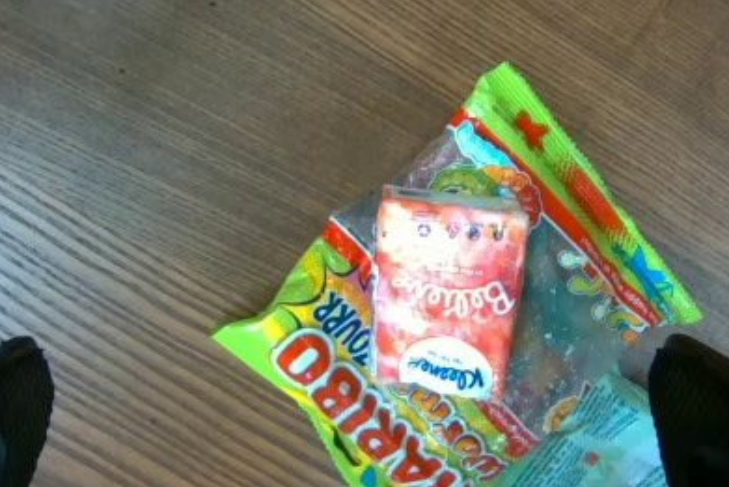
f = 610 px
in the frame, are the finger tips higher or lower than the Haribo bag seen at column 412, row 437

higher

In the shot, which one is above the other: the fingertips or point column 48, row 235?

point column 48, row 235

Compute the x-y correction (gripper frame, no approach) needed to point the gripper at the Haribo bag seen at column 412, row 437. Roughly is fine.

right by 25 mm and down by 141 mm

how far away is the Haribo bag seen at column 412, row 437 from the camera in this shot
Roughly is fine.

249 mm

